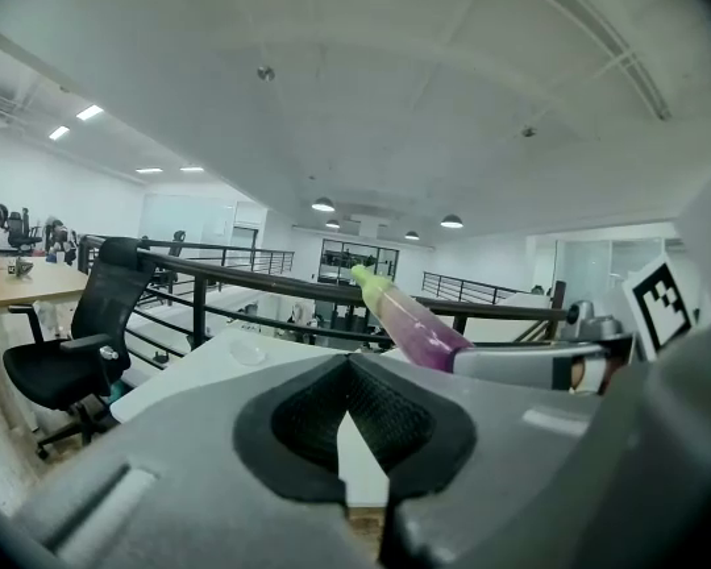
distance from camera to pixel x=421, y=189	4.9 m
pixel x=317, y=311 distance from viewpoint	8.1 m
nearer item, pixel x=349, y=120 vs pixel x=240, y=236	Pixel x=349, y=120
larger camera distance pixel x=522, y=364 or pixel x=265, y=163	Pixel x=265, y=163
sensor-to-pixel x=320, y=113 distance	2.7 m
